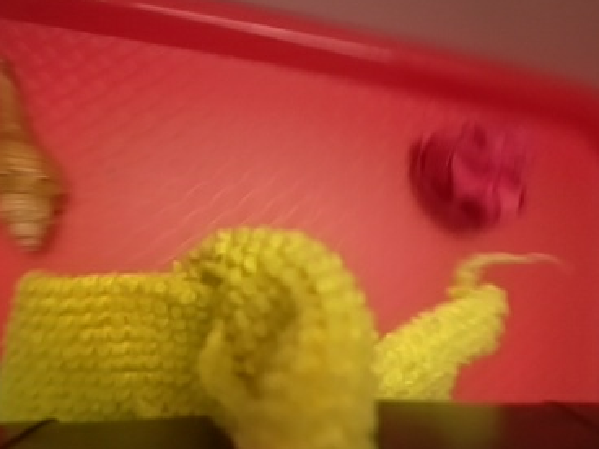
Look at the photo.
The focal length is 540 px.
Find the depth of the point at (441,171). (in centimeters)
About 23.8 cm
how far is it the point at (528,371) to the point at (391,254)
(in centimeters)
About 9.0 cm
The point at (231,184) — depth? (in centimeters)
About 24.0 cm
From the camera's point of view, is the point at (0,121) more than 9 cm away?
Yes
